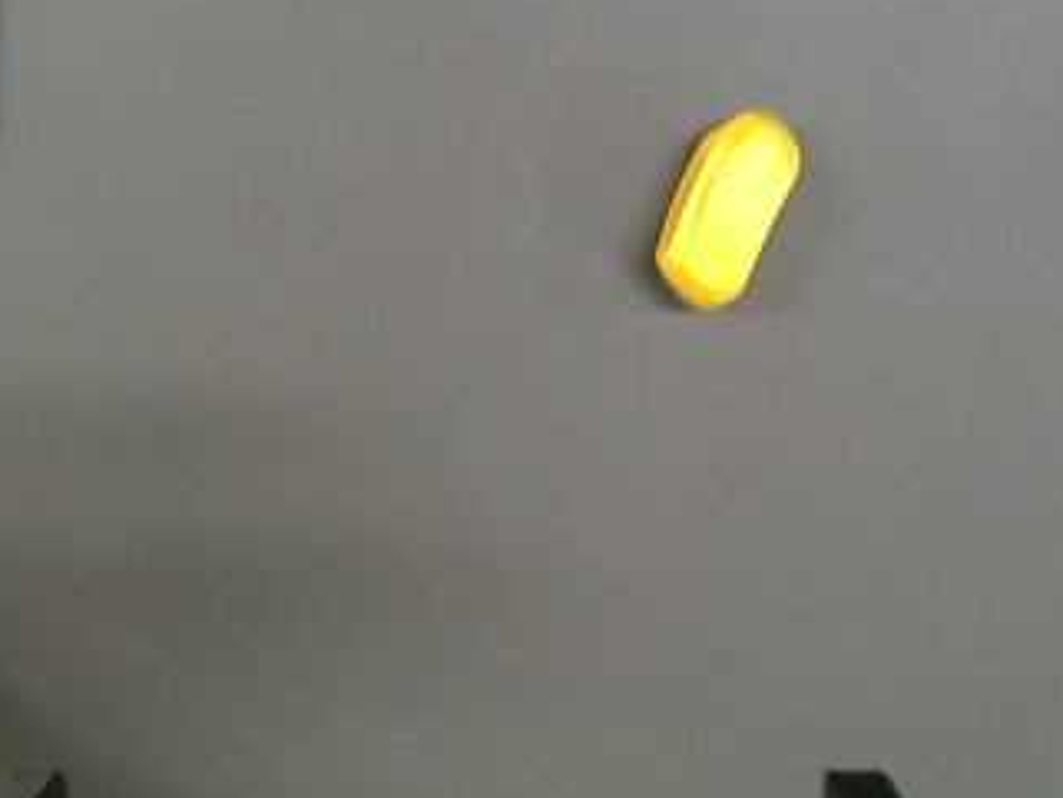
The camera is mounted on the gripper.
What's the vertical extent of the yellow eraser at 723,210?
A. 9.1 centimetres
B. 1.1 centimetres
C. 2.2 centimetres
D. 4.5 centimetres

D. 4.5 centimetres

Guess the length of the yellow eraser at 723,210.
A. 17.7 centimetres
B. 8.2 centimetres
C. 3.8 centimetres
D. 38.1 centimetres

B. 8.2 centimetres

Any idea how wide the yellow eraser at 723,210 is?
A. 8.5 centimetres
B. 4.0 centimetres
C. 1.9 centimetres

B. 4.0 centimetres

